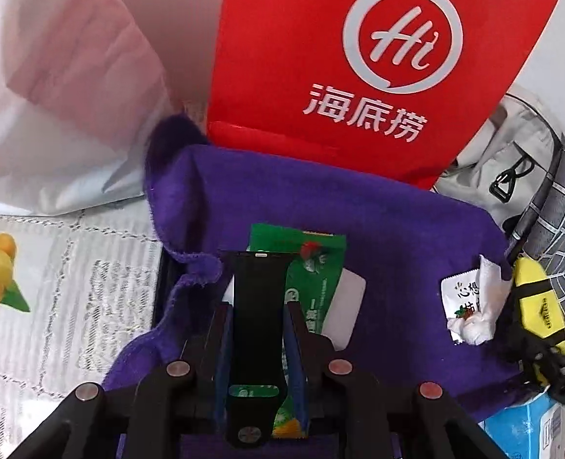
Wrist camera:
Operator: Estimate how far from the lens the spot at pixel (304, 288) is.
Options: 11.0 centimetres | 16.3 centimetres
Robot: 16.3 centimetres
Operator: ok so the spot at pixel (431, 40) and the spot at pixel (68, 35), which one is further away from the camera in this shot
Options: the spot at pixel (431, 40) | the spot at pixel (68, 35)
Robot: the spot at pixel (431, 40)
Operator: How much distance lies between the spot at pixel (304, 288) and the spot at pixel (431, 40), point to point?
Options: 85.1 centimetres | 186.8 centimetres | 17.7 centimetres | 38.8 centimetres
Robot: 17.7 centimetres
